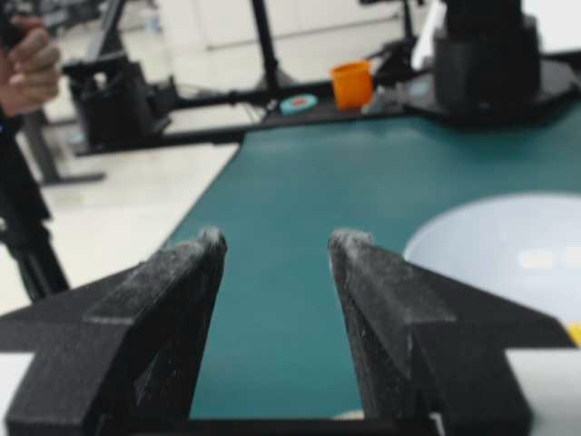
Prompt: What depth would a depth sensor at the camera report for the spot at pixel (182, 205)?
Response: 246.4 cm

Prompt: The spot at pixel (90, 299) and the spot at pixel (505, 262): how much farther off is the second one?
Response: 31.7 cm

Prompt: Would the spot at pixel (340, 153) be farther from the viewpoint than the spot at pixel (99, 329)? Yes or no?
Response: Yes

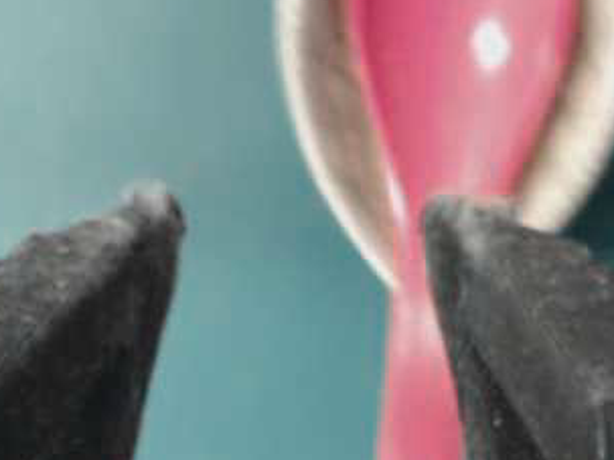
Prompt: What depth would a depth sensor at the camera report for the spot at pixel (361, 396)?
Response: 26.5 cm

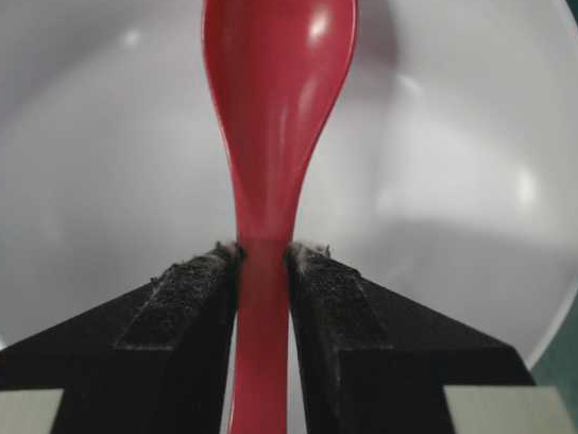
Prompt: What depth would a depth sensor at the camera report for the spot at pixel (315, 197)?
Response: 21.8 cm

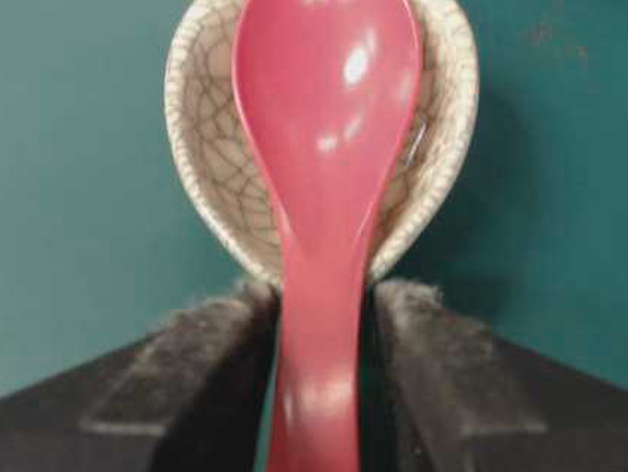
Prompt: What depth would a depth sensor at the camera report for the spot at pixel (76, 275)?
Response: 20.9 cm

